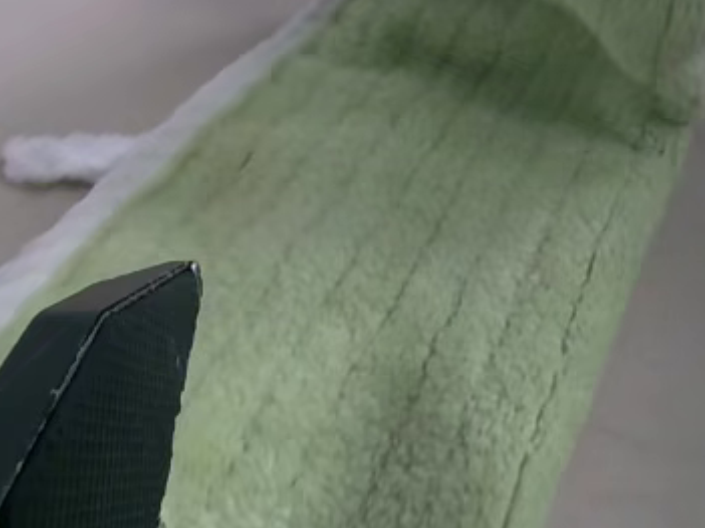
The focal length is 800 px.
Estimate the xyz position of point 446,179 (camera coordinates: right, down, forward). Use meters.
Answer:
(0.023, -0.021, 0.195)

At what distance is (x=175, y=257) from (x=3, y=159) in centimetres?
6.3

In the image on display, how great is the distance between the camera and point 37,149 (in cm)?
20.1

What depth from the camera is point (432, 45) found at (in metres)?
0.224

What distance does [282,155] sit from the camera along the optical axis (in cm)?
19.7

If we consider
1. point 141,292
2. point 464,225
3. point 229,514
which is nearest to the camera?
point 141,292

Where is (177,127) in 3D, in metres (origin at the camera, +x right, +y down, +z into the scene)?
(-0.044, -0.035, 0.201)

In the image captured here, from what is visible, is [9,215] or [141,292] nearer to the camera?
[141,292]

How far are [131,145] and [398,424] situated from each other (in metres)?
0.100

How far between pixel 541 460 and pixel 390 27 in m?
0.132

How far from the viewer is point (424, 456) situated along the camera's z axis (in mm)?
146

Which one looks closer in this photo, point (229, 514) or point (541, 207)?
point (229, 514)

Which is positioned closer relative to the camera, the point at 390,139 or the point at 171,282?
the point at 171,282

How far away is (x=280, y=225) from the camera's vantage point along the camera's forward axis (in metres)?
0.181

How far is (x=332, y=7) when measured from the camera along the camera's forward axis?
0.232 metres

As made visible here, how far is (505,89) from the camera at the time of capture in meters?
0.218

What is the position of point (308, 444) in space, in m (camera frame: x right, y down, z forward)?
(-0.008, 0.032, 0.145)

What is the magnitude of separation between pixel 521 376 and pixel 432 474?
0.096 ft

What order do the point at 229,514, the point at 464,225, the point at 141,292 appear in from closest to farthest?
the point at 141,292 → the point at 229,514 → the point at 464,225

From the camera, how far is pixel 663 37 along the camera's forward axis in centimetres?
19.0

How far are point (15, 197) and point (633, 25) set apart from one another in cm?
15.8

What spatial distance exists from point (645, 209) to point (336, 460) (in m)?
0.108

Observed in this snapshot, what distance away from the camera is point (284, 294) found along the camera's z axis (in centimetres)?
16.7
